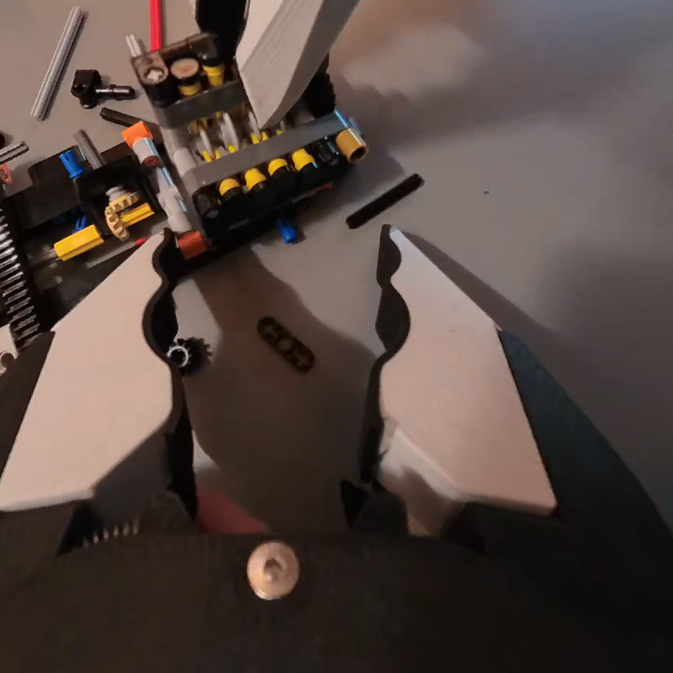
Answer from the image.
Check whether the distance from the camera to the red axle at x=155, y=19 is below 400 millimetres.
yes
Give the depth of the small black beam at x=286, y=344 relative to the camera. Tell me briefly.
The small black beam at x=286, y=344 lies at roughly 146 millimetres from the camera.
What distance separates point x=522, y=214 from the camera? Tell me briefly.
The depth of point x=522, y=214 is 156 millimetres.
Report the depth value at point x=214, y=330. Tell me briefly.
Point x=214, y=330 sits 148 millimetres from the camera.
